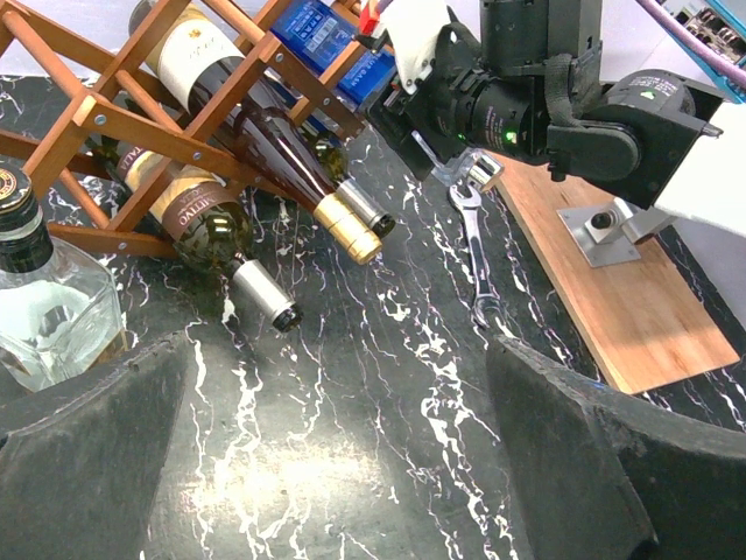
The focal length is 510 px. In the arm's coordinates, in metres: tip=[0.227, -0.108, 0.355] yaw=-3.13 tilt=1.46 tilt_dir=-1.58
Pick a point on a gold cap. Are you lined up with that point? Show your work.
Gold cap: at (336, 216)
Going straight down, the gripper lands at: (233, 521)
Offset right in the image ≈ 0.048 m
Offset up in the image ≈ 0.221 m
Image right, in the arm's axes = (cos(yaw), sin(yaw)) = (cos(-3.13), sin(-3.13)) = (-1.000, -0.012)
Image up, in the arm's axes = (-sin(yaw), cos(yaw)) = (0.012, -1.000)
Move = offset right × image right + offset up × image up = 0.048 × (-1.000, -0.012) + 0.221 × (0.012, -1.000) = (-0.045, -0.222) m
New position = tip + move = (0.227, -0.108) + (-0.045, -0.222) = (0.182, -0.330) m
Length of the move = √((-0.045)² + (-0.222)²) = 0.227 m
Lined up (within 0.02 m)? 0.227 ≥ 0.02, so no
